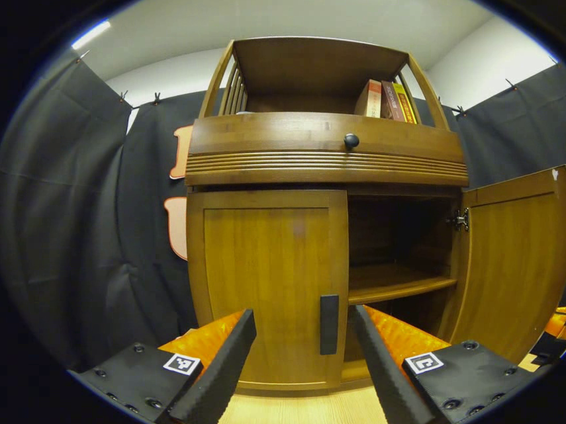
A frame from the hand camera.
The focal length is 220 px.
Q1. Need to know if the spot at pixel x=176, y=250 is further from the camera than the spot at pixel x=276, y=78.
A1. Yep

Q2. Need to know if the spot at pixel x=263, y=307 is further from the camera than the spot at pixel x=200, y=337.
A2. Yep

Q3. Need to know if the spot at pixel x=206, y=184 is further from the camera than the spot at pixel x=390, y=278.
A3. Nope

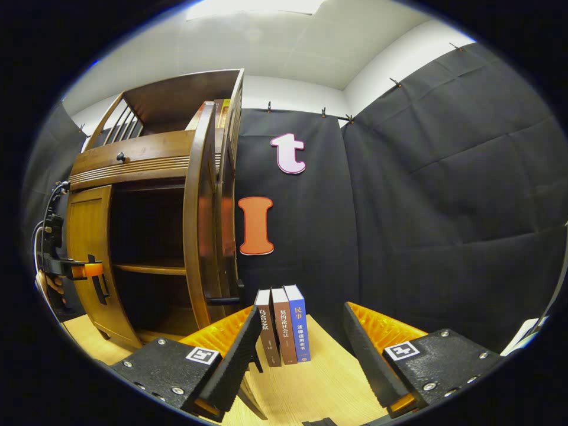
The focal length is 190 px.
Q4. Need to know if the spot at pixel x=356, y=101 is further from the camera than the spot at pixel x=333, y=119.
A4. Yep

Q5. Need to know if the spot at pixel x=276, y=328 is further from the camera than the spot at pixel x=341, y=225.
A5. Nope

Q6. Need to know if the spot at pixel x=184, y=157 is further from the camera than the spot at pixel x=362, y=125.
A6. Nope

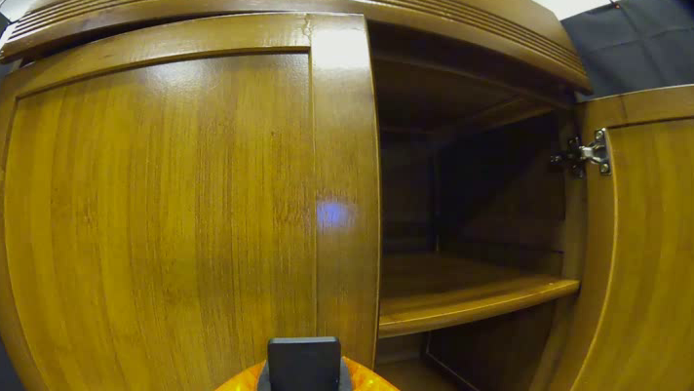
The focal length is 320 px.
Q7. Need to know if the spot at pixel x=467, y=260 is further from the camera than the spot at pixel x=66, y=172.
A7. Yep

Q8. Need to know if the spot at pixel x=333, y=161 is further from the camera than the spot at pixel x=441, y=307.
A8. Nope

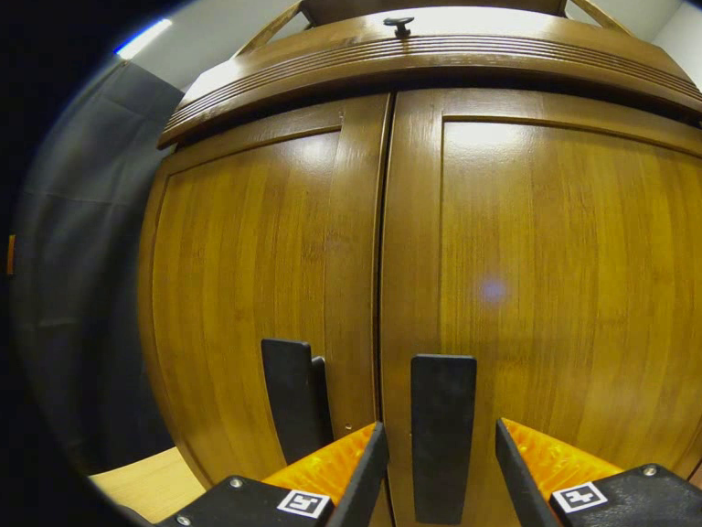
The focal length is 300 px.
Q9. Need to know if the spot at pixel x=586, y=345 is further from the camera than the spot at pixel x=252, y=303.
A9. Nope

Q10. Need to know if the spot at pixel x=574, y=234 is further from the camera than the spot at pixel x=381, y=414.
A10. Nope

